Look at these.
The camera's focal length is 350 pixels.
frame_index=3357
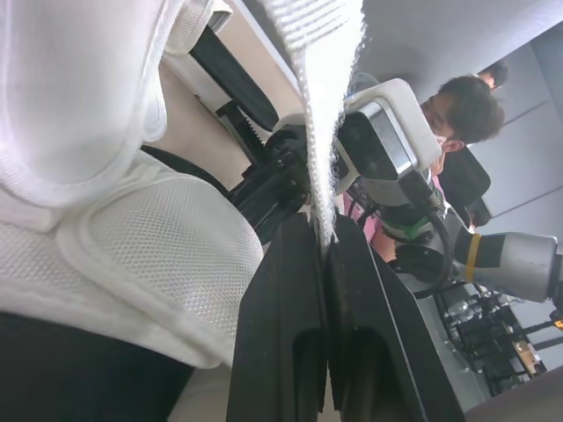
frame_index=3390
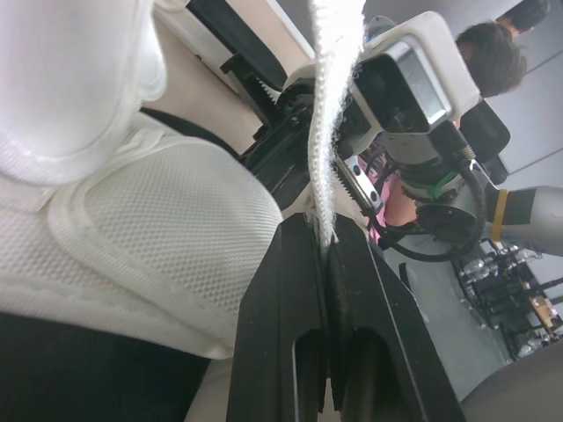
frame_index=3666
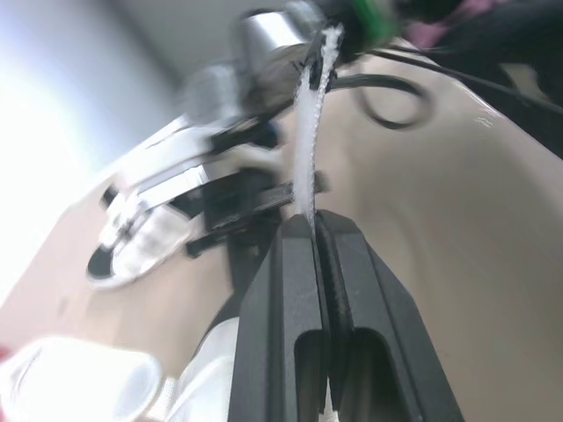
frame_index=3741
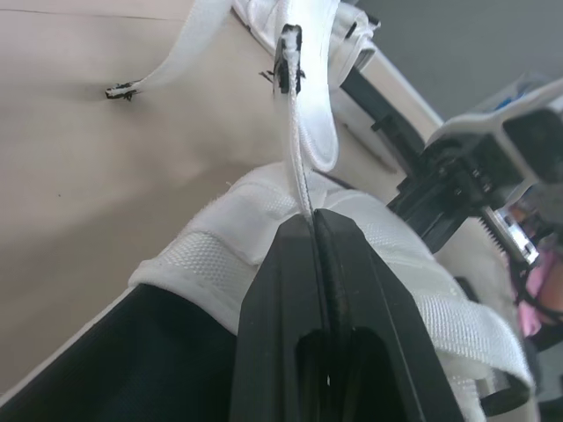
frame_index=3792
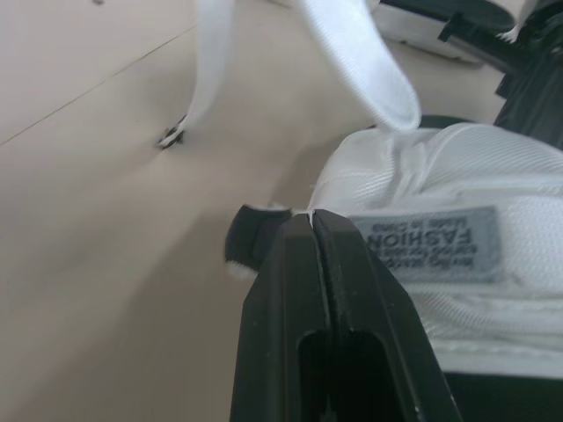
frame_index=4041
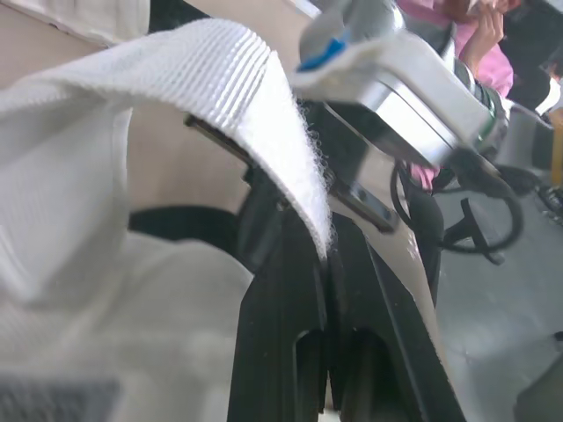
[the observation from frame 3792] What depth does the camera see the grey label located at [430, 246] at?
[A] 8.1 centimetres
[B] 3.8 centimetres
[A]

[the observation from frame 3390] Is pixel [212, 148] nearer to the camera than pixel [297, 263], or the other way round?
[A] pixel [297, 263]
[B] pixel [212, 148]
[A]

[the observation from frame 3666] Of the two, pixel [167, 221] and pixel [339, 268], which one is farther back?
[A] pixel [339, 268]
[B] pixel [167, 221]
[B]

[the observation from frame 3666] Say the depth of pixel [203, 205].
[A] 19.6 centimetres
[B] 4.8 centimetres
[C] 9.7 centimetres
[A]

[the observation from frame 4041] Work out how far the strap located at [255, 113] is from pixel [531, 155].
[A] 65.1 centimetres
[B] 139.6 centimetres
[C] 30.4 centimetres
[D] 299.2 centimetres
[C]

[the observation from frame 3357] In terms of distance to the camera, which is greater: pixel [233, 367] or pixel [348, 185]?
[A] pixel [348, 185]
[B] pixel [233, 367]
[A]

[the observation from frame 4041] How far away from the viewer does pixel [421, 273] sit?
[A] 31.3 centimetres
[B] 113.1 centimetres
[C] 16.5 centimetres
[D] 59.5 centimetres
[A]

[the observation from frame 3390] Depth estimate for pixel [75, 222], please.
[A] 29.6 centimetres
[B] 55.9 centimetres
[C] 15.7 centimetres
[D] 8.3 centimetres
[D]

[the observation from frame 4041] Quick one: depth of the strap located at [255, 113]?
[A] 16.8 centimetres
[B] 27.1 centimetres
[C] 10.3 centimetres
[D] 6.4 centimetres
[D]

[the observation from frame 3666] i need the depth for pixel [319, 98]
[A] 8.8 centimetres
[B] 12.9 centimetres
[A]

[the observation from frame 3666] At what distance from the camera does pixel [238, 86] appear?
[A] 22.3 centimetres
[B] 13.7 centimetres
[A]

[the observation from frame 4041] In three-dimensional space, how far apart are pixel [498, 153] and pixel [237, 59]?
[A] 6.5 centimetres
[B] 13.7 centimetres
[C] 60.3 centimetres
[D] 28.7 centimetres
[D]

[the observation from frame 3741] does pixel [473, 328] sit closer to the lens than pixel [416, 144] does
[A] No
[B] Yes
[B]

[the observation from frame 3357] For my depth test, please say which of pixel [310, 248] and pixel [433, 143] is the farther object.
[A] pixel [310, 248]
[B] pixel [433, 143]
[B]

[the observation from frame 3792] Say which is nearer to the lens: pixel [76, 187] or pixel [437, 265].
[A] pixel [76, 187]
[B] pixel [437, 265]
[B]

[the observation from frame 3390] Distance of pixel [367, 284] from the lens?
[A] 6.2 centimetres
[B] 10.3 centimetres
[A]

